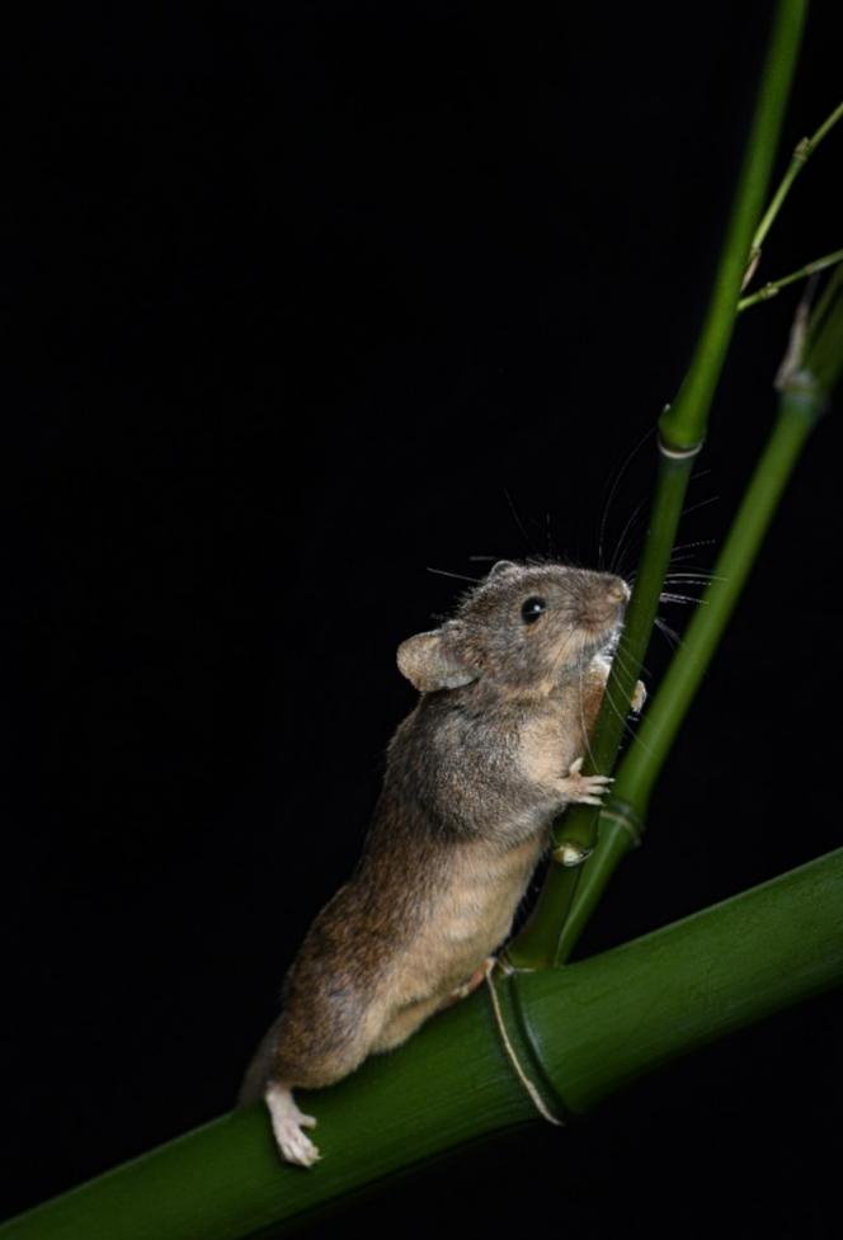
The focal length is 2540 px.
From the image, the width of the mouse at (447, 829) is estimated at 24 mm.
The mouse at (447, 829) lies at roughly 359 mm from the camera.
